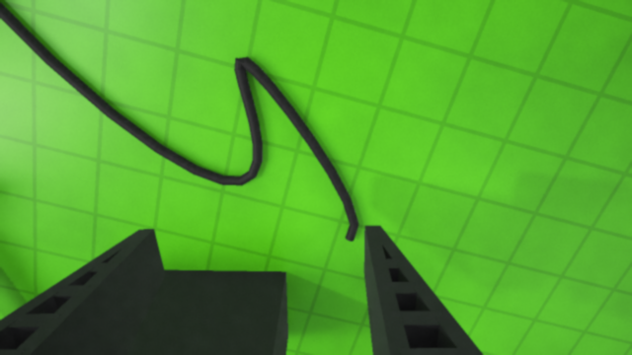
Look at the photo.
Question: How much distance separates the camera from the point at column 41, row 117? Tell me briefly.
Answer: About 19.2 cm from the camera.

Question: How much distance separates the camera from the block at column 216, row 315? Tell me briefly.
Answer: About 19.0 cm from the camera.

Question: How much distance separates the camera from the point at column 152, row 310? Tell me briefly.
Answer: About 19.3 cm from the camera.

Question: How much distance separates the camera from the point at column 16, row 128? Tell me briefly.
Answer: About 19.4 cm from the camera.

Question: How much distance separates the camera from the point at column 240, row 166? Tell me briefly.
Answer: About 19.9 cm from the camera.

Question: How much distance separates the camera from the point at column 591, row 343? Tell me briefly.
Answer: About 23.7 cm from the camera.

